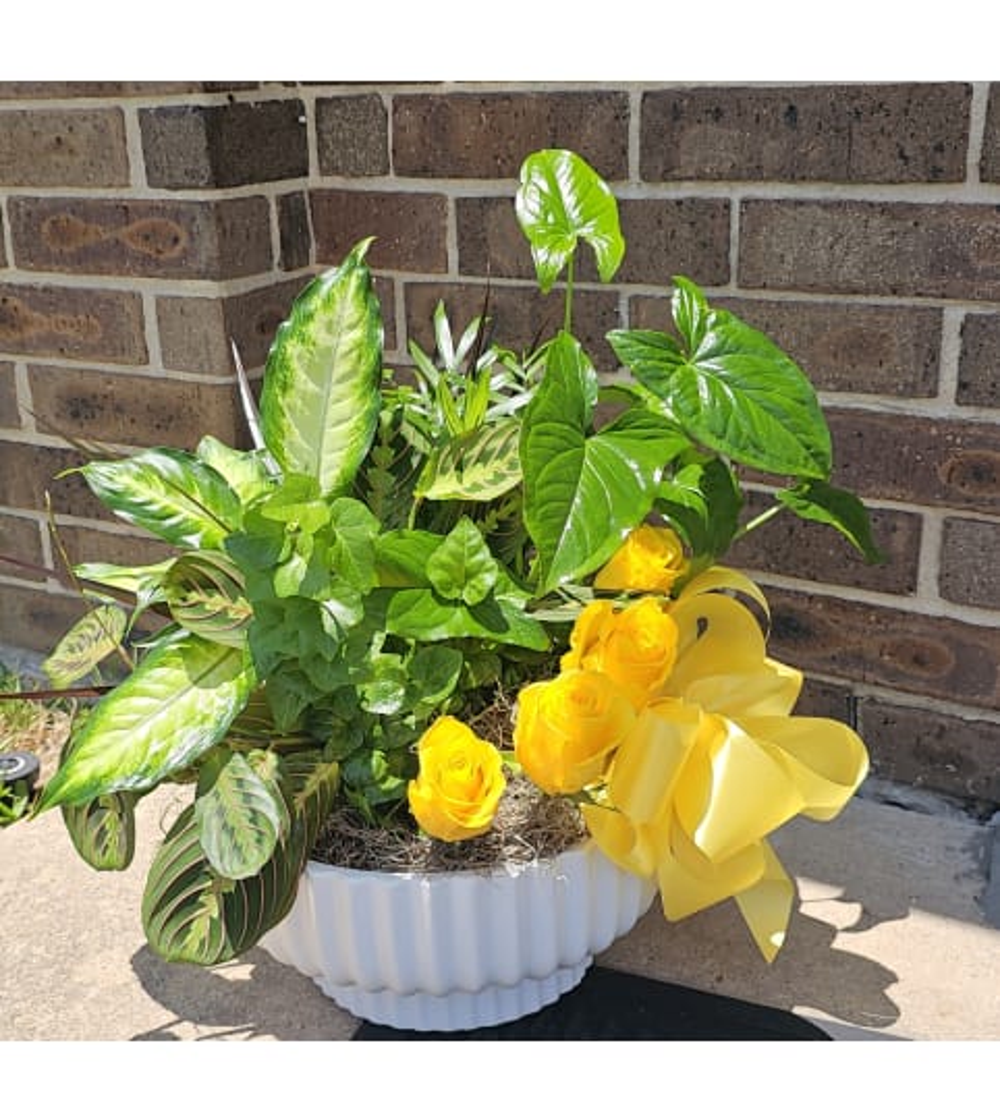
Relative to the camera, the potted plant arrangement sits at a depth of 3.9 feet.
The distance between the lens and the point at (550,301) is 5.1 feet.
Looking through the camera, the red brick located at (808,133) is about 4.6 feet away.
